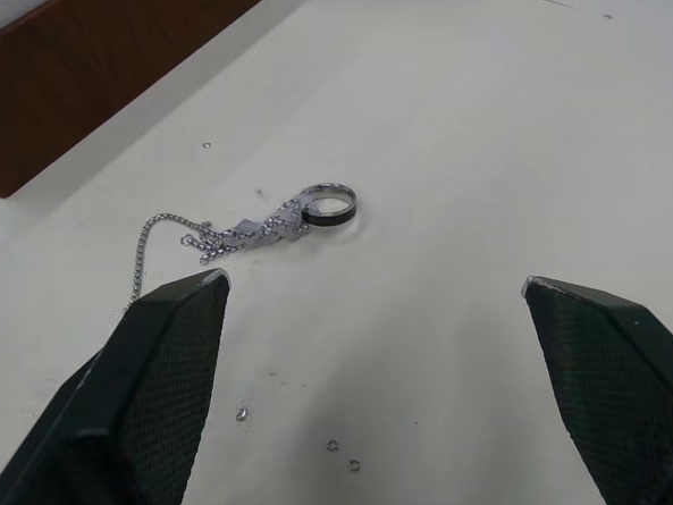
(1) Roughly how far is point (303, 23) from point (61, 141) in the actual scene (meters)?
Solution: Just about 0.130 m.
(2) How far off is point (134, 337) from whoever took this picture (meters)?
Solution: Around 0.066 m.
(3) Of point (100, 160) and point (271, 392), which one is farther from the camera?
Solution: Point (100, 160) is more distant.
(4) In this picture, how far from the camera is point (377, 443) (meters)?
Solution: Estimated at 0.123 m.
(5) how far away is point (89, 132) from the camera in this shot
Answer in meters.
Solution: Close to 0.195 m.
(6) Is point (303, 23) at less than 0.099 m from the camera?
Solution: no
